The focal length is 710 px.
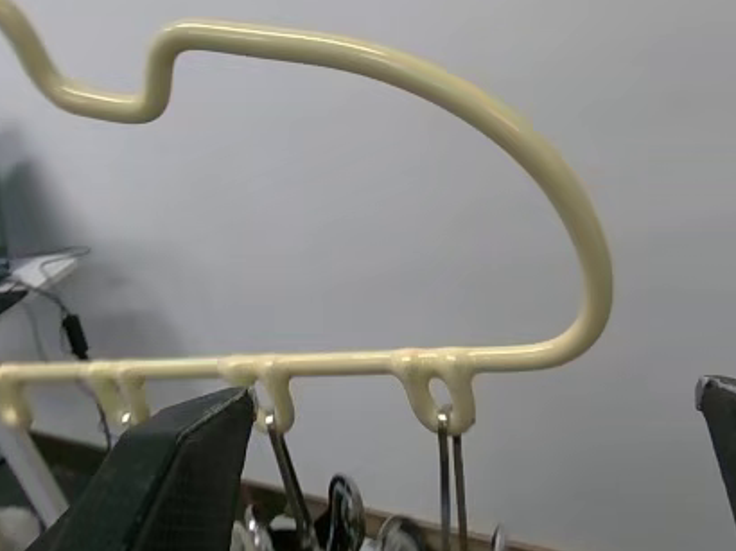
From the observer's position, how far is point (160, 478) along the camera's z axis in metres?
0.073

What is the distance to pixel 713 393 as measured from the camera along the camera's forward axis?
100 mm

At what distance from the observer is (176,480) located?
0.075 meters

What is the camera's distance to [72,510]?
0.071m
